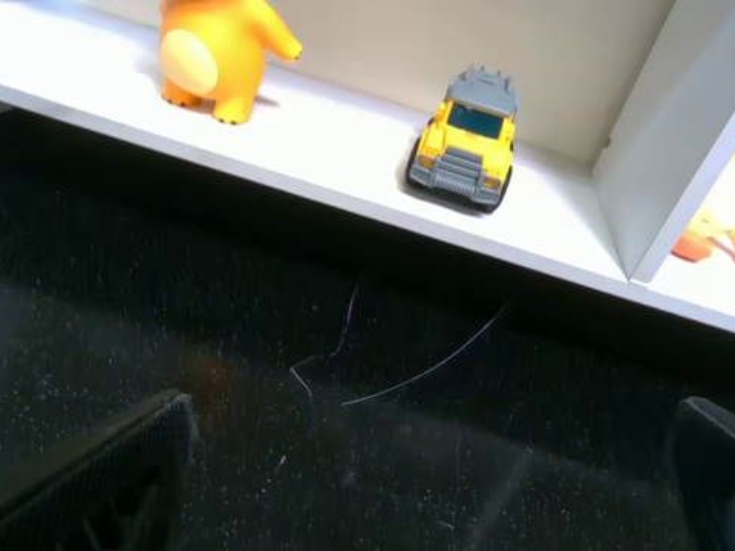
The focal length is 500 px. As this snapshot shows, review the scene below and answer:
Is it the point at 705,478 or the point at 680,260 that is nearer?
the point at 705,478

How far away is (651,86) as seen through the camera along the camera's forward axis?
34.4 cm

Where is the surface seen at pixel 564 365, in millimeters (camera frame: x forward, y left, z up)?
(355, -145, -66)

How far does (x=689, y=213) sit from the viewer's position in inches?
10.16

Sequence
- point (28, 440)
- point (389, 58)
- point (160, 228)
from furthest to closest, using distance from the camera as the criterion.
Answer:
point (389, 58)
point (160, 228)
point (28, 440)

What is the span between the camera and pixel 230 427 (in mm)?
264

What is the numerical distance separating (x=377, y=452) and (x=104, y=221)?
0.890 ft

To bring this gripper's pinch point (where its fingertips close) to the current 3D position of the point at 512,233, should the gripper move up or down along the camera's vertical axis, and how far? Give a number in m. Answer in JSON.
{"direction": "up", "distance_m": 0.062}

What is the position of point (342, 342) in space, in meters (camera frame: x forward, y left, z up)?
(0.331, 0.016, -0.044)

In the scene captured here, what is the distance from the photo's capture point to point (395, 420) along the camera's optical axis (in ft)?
0.945

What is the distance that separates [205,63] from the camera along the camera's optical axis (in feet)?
1.037

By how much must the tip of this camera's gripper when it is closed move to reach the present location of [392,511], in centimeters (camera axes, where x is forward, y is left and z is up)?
(14.6, -0.6, -8.0)

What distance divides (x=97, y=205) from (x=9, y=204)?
5.5cm

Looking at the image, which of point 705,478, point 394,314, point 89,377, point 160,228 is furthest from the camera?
point 160,228

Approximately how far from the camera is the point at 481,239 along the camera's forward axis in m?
0.296

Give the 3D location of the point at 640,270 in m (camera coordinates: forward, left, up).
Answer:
(0.282, -0.162, 0.003)

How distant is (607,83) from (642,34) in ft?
0.138

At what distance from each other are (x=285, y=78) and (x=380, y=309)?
9.08 inches

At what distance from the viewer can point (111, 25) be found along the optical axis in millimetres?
462

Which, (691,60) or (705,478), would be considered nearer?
(705,478)

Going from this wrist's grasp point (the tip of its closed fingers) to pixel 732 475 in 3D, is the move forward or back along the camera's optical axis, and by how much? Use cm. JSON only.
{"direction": "back", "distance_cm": 2.4}

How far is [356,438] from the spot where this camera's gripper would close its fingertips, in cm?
18.5

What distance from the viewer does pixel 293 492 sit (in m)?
0.242

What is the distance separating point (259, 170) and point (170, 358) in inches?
4.84

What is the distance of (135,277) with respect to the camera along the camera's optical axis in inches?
13.48

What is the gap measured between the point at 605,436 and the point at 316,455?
0.185 m

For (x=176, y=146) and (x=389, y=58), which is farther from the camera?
(x=389, y=58)
